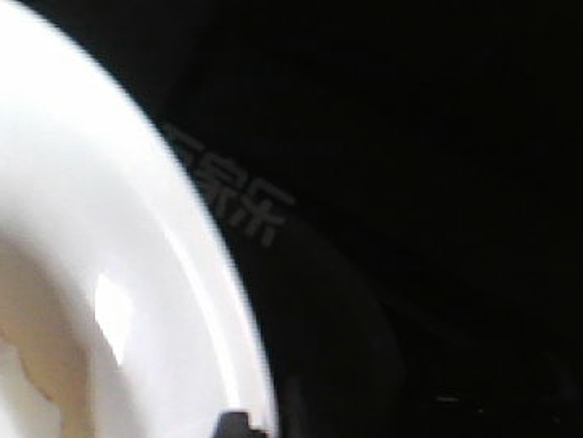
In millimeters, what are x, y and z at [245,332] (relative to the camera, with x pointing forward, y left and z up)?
(120, 7, -17)

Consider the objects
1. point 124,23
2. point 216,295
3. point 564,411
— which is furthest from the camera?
point 124,23

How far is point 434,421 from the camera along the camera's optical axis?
0.606 feet

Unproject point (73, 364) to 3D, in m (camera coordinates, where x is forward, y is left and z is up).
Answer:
(0.146, 0.041, -0.027)

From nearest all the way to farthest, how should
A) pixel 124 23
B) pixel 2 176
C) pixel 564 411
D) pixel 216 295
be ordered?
pixel 216 295 → pixel 2 176 → pixel 564 411 → pixel 124 23

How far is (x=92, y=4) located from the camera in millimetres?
235

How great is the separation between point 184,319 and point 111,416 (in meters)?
0.027

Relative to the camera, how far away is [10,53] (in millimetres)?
134

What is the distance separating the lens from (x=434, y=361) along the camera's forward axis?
0.183 m

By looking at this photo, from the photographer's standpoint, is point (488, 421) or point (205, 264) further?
point (488, 421)

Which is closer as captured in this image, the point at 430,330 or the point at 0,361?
the point at 0,361

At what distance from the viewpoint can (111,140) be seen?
13.1 centimetres

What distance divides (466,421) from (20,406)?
9.9 cm

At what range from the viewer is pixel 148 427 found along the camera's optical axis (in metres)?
0.136

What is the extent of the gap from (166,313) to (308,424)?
3.9 centimetres

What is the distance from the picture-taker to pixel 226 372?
122mm

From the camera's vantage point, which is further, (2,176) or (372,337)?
(372,337)

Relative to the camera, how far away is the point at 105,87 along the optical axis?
12.9 centimetres

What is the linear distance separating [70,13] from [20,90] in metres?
0.108

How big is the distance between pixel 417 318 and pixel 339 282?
0.021 meters

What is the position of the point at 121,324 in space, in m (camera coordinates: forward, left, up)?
(0.141, 0.031, -0.019)

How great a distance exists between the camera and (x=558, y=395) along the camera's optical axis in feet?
0.586
